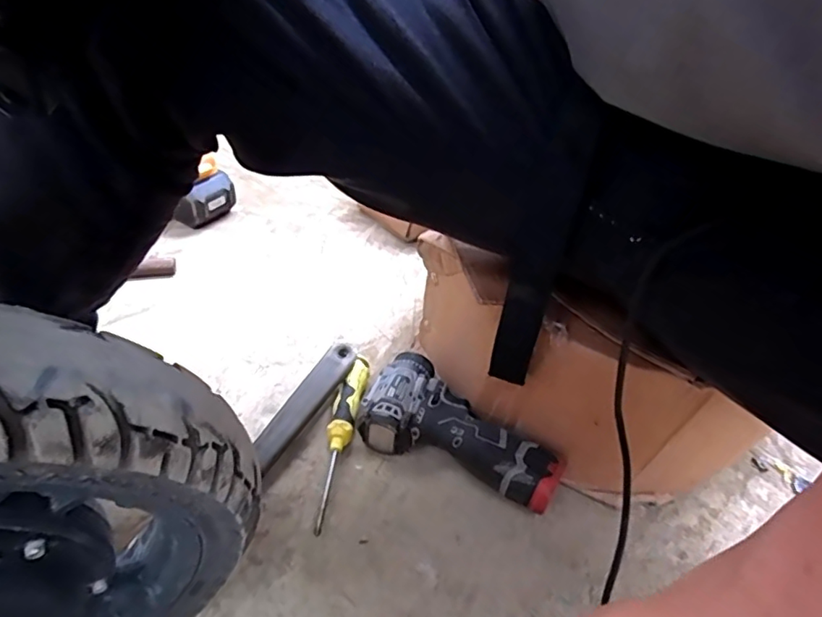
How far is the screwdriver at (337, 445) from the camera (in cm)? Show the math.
Opposite edges: (361, 356), (313, 532)
True size parallel to the image plane ≈ 18.1 cm
Apparent size = √((361 − 313)² + (532 − 356)²) = 182 px
Focal length ≈ 540 px
Depth = focal length × true size / apparent size = 540 × 18.1 / 182 = 53.7 cm
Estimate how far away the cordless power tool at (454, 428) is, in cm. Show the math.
Opposite edges: (369, 387), (559, 481)
True size parallel to the image plane ≈ 21.1 cm
Apparent size = √((559 − 369)² + (481 − 387)²) = 212 px
Depth = focal length × true size / apparent size = 540 × 21.1 / 212 = 53.7 cm
